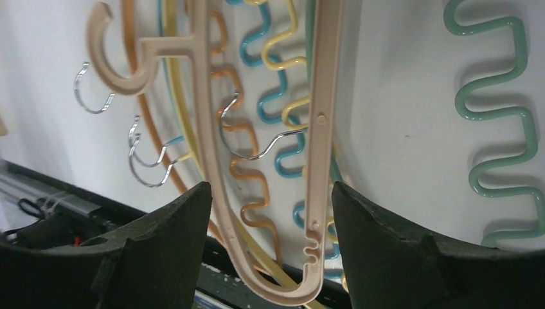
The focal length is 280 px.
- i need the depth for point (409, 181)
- It's 19.0 cm away.
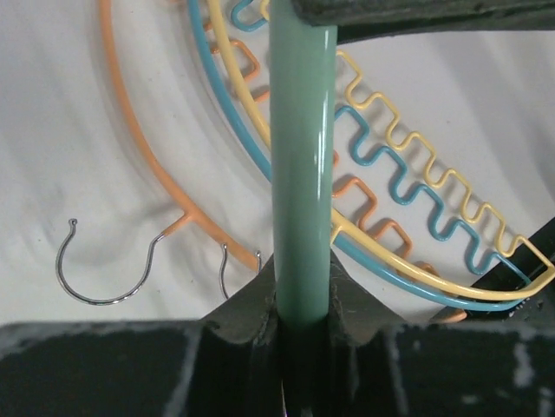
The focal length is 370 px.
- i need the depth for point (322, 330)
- It's 8.7 cm away.
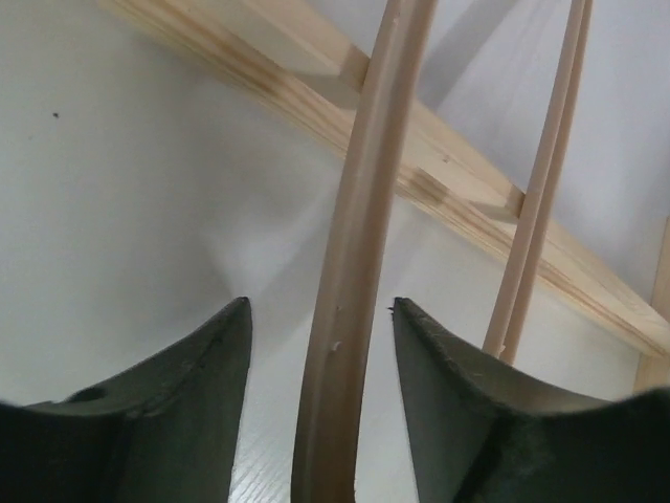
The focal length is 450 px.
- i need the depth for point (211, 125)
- It's 14.6 cm away.
